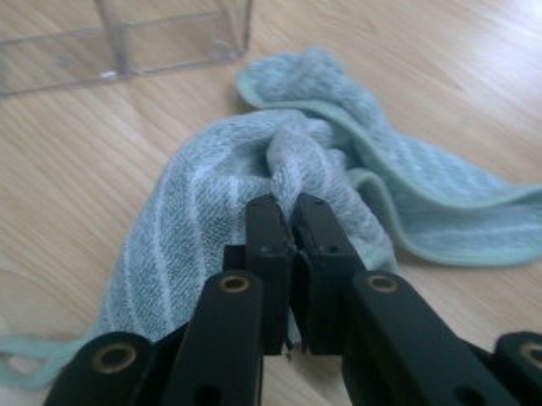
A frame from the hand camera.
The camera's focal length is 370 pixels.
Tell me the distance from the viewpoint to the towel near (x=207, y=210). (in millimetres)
127 millimetres.
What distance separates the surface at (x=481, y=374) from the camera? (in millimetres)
51 millimetres.
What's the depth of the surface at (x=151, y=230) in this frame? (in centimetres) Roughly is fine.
13 centimetres.
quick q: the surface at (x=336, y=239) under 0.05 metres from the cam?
No.
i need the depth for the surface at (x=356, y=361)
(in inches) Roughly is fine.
3 inches.
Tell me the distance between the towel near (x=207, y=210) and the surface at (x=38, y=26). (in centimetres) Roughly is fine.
21 centimetres.
